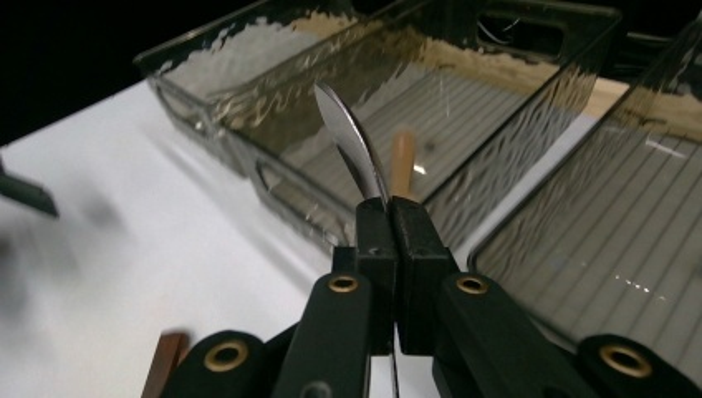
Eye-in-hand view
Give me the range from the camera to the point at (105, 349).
22.3 centimetres

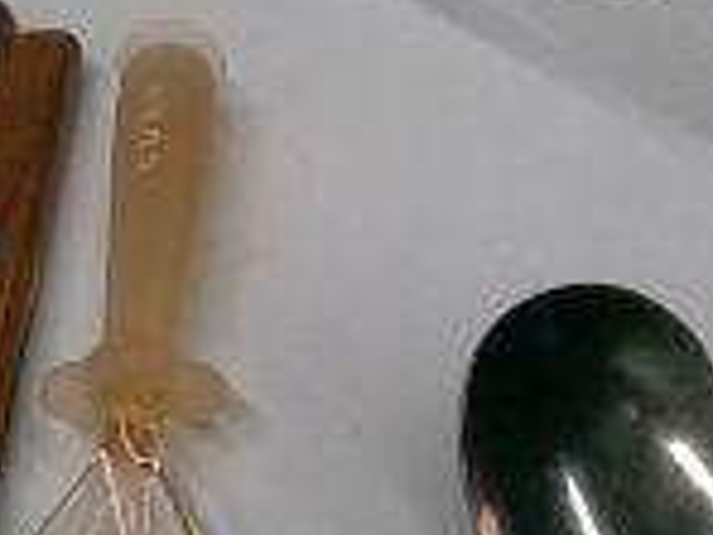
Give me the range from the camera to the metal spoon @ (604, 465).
13.3 centimetres

